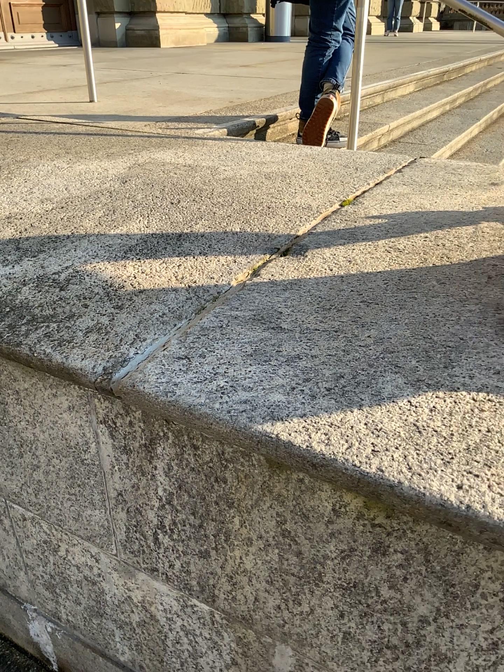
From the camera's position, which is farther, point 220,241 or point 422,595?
point 220,241

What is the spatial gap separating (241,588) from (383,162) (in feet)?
4.03

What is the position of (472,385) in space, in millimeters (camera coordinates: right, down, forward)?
(260, 67, 656)

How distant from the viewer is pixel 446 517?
1.71 feet

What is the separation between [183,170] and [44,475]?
34.1 inches

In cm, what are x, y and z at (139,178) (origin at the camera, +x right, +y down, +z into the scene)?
(-29, -39, 145)

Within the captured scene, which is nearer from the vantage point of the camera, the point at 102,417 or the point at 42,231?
the point at 102,417

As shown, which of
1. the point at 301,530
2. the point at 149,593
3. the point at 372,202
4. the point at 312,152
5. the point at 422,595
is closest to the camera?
the point at 422,595

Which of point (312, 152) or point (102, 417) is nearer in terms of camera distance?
point (102, 417)

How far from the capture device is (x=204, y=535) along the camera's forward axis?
94 cm

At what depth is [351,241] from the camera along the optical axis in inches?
41.2

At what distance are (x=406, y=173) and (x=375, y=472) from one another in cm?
117

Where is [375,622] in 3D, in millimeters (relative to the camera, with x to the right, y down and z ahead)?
(183, 431, 820)

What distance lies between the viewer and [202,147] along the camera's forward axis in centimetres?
188

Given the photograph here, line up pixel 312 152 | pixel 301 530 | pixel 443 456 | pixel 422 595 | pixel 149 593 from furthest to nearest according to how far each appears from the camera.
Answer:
pixel 312 152
pixel 149 593
pixel 301 530
pixel 422 595
pixel 443 456

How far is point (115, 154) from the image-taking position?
1.71 meters

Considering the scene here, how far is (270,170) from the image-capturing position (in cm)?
155

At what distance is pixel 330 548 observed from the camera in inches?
31.4

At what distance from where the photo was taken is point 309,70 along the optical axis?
8.34 ft

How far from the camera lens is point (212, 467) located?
2.80 feet

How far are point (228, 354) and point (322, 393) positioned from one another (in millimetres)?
142

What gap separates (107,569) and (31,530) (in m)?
0.23

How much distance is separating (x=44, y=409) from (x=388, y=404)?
664mm
